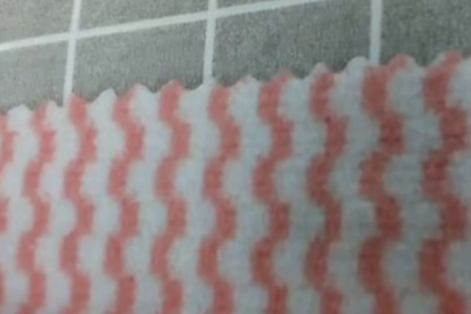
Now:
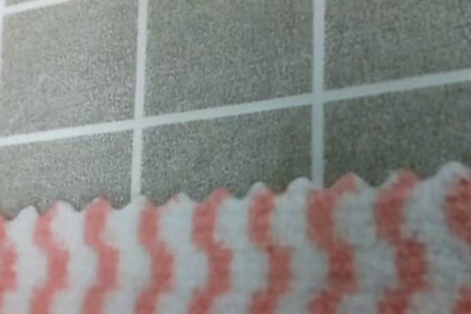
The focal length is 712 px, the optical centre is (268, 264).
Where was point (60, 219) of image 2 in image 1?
[137, 99]
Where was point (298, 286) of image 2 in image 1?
[354, 149]
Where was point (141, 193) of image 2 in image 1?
[212, 76]
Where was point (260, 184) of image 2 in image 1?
[321, 64]
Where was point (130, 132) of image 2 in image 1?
[204, 22]
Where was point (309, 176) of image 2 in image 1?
[367, 55]
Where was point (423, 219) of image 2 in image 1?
[466, 89]
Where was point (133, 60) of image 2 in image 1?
out of view
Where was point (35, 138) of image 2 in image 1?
[116, 30]
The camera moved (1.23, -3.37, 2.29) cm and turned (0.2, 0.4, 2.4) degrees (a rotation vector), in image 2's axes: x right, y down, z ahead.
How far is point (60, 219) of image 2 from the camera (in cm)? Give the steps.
Same point in image 1: (137, 99)
Lens distortion: small
Without the rotation = (137, 99) rotated by (-0.2, -0.4, -2.4) degrees = (125, 107)
Parallax in y = 107 - 219 = -112 px
Pixels from centre = 107 - 264 = -157 px
Depth = (focal length × move down - pixels from centre × move ahead) / parallax = (712 × (-3.37) - (-157) × 2.29) / (-112) = (-2399.44 - (-359.53)) / (-112) = -2039.91 / (-112) = 18.2 cm
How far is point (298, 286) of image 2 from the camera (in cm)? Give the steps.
Same point in image 1: (354, 149)
Lens distortion: small
Without the rotation = (354, 149) rotated by (-0.2, -0.4, -2.4) degrees = (344, 148)
Parallax in y = 148 - 286 = -138 px
Pixels from centre = 148 - 264 = -116 px
Depth = (focal length × move down - pixels from centre × move ahead) / parallax = (712 × (-3.37) - (-116) × 2.29) / (-138) = (-2399.44 - (-265.64)) / (-138) = -2133.8 / (-138) = 15.5 cm
